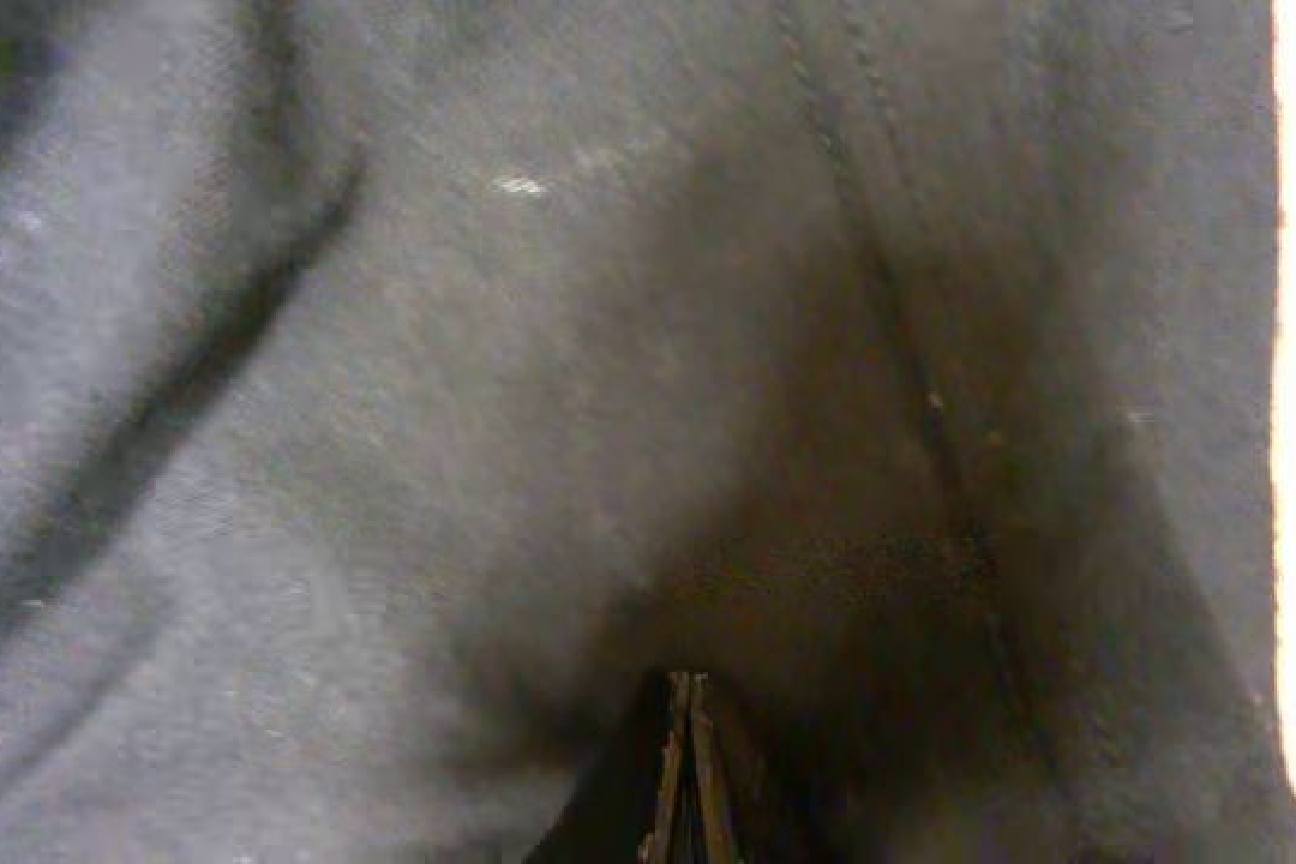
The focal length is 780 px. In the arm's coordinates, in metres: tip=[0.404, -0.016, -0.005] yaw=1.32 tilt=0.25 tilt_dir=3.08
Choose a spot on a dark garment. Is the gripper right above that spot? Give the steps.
Dark garment: at (541, 346)
Spot straight below the gripper: (686, 699)
Error right in the picture ≈ -0.017 m
Error up in the picture ≈ 0.044 m
Picture right, in the arm's axes = (cos(yaw), sin(yaw)) = (cos(1.32), sin(1.32)) = (0.248, 0.969)
Picture up, in the arm's axes = (-sin(yaw), cos(yaw)) = (-0.969, 0.248)
Move = error right × picture right + error up × picture up = -0.017 × (0.248, 0.969) + 0.044 × (-0.969, 0.248) = (-0.047, -0.006) m
New position = tip + move = (0.404, -0.016) + (-0.047, -0.006) = (0.357, -0.022) m
Distance to move = √((-0.047)² + (-0.006)²) = 0.047 m
Lined up (within 0.02 m)? 0.047 ≥ 0.02, so no
